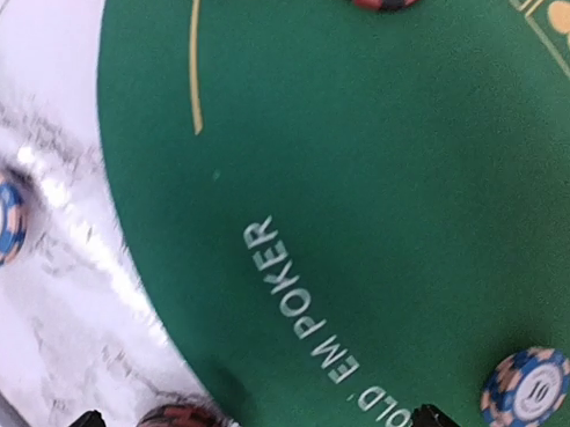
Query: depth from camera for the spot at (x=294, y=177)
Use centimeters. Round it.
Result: About 14 cm.
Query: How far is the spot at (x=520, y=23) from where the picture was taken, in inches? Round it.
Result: About 6 in.
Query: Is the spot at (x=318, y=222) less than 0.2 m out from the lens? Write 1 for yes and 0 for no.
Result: 1
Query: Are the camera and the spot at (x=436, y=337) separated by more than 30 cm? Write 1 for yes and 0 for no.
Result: 0
